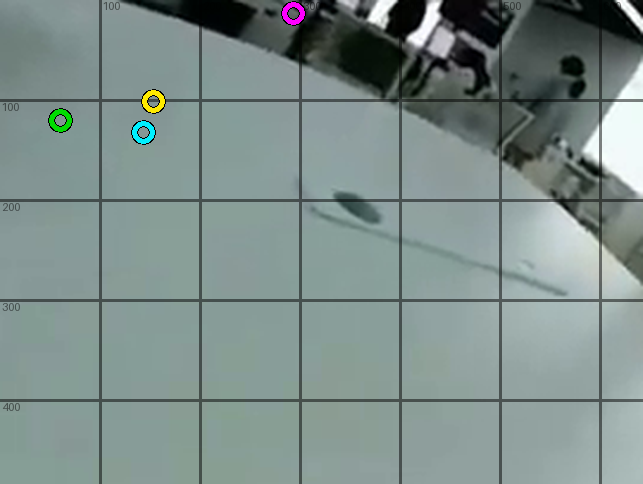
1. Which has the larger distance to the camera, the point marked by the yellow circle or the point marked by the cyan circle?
The point marked by the yellow circle
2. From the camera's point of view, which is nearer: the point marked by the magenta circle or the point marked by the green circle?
The point marked by the green circle
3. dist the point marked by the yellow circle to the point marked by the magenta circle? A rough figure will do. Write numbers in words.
Two thousand seven hundred eight millimetres
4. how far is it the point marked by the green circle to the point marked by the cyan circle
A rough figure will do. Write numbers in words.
Sixty millimetres
